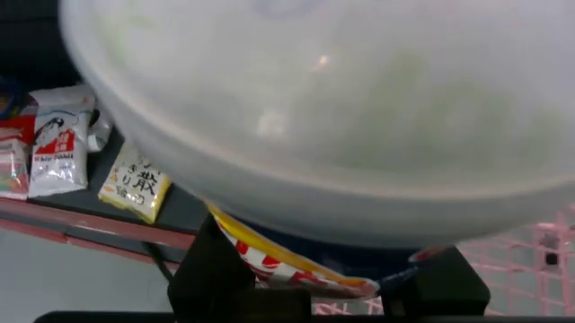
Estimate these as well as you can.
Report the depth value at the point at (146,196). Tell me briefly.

Around 48cm.

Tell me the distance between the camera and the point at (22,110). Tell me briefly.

Looks like 63cm.

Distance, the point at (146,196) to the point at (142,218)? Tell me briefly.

Somewhere around 4cm.

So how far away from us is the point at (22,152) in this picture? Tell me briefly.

Around 57cm.

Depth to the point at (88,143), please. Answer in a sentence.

It's roughly 55cm from the lens.

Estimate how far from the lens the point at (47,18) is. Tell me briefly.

About 51cm from the camera.

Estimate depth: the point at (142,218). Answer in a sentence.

The depth is 48cm.

